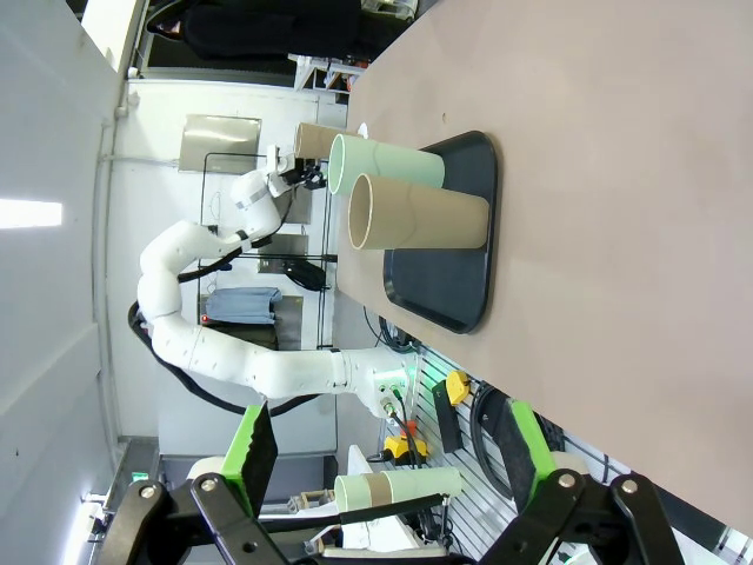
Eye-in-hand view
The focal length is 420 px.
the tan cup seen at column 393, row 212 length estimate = 7 in
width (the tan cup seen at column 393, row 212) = 3 in
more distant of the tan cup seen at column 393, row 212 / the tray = the tray
